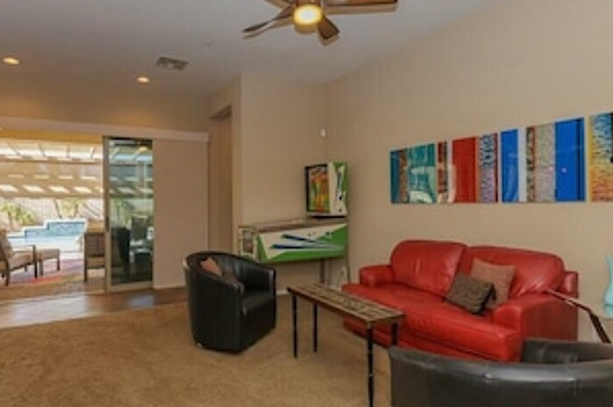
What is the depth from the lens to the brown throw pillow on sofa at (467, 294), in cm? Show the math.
Edges: (448, 287), (493, 302)
Actual span across the view ≈ 35.4 cm
Span in pixels = √((493 - 448)² + (302 - 287)²) = 47 px
Focal length ≈ 430 px
Distance from the camera = focal length × actual span / span in pixels = 430 × 35.4 / 47 = 323.9 cm
